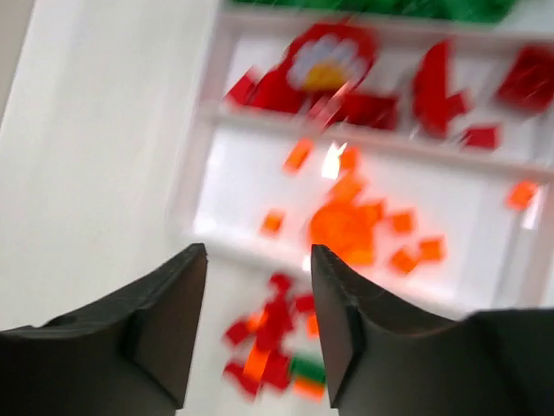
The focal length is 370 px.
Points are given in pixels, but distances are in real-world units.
Measure how far the spot at pixel 99,22 and the spot at pixel 164,341 are from each other. A rough figure will do. 402 millimeters.
Do you think the spot at pixel 85,34 or the spot at pixel 289,197 is closer to the camera? The spot at pixel 289,197.
Report the depth value at the spot at pixel 164,341. A rough figure will do. 94 millimeters.
